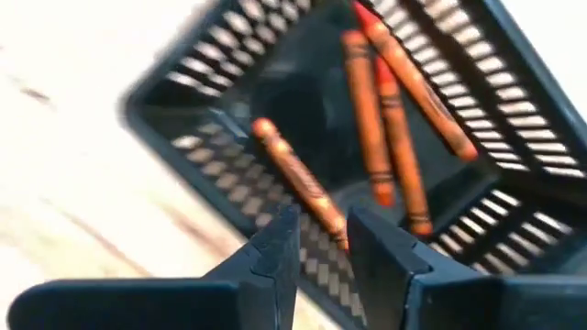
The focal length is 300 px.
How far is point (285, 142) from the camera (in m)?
0.149
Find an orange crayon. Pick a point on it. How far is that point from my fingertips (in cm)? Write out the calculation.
Where the fingertips would meet: at (328, 215), depth ≈ 10.9 cm
Orange crayon: at (293, 179), depth ≈ 14.5 cm
Ahead = object depth - fingertip depth = 14.5 - 10.9 = 3.6 cm
Right of the fingertips ≈ -1.3 cm
Down from the fingertips ≈ -1.2 cm
Distance = √(ahead² + right² + down²) = √(3.6² + (-1.3)² + (-1.2)²) = 4.0 cm
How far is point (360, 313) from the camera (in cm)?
12.3
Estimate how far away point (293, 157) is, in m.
0.142
